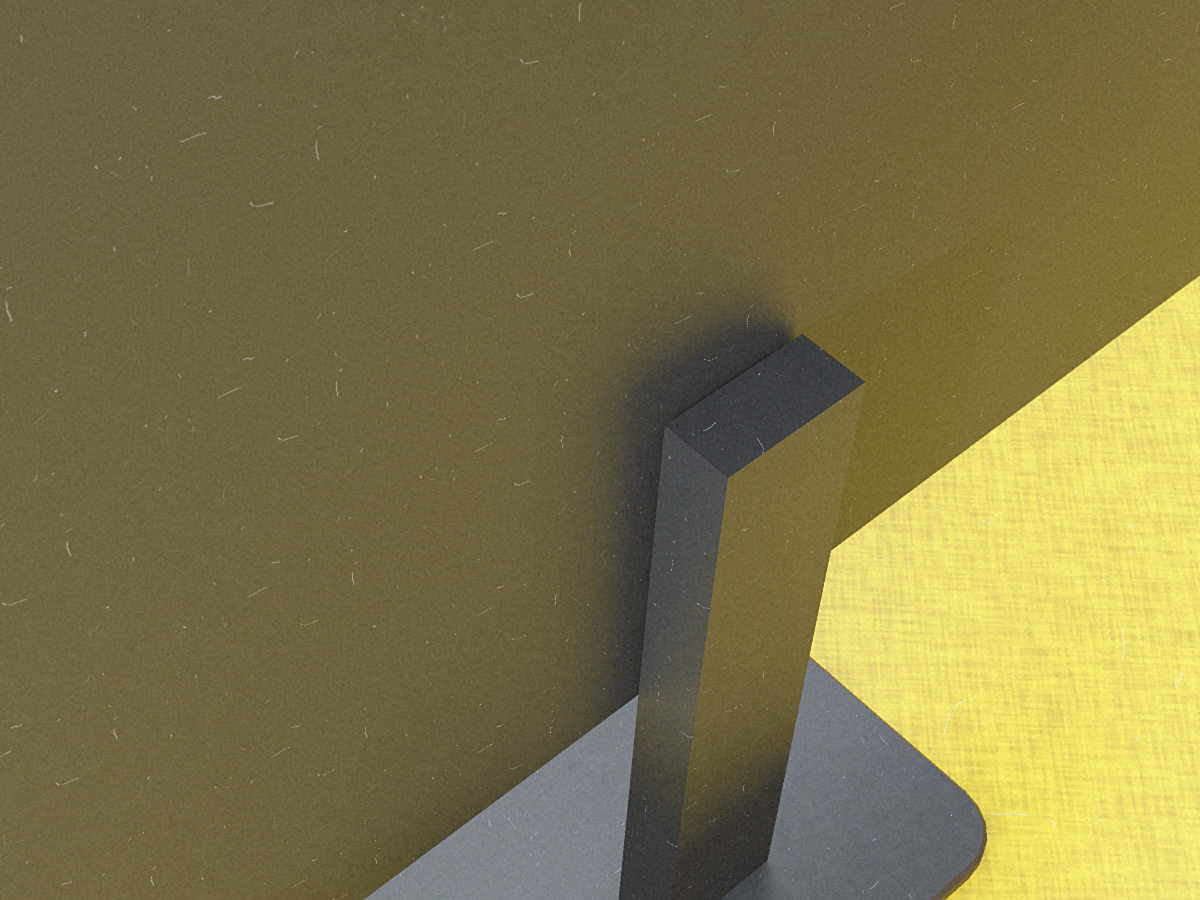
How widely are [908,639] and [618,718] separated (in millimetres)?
134

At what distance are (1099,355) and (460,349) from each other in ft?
1.89

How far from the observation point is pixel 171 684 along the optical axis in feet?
1.56

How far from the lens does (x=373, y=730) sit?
556 millimetres

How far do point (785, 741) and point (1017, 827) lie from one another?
0.14 metres

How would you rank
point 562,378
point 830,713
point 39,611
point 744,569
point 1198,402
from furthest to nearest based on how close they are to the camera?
point 1198,402
point 830,713
point 744,569
point 562,378
point 39,611

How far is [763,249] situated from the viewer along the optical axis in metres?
0.55

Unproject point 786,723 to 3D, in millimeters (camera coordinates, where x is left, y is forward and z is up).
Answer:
(-64, 705, -94)

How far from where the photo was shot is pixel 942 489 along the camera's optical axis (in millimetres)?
922

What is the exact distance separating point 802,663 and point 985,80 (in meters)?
0.21

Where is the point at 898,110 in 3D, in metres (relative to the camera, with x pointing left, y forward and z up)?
(-0.081, 0.554, 0.092)

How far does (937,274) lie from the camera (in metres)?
0.64

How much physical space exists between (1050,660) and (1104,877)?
103 millimetres

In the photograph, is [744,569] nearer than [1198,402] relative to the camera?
Yes

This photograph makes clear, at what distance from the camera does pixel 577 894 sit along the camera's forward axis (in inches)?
30.32

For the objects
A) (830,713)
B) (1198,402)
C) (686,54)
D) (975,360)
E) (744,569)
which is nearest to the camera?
(686,54)

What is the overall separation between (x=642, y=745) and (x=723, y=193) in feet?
0.77

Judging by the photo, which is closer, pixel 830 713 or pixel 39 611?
pixel 39 611

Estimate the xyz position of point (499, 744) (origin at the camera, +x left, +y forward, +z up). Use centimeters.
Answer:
(3.0, 61.8, -8.9)

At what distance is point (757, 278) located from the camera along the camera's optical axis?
0.56m

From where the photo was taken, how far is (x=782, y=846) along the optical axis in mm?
787

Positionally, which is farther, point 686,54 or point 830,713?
point 830,713

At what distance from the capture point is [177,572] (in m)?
0.45
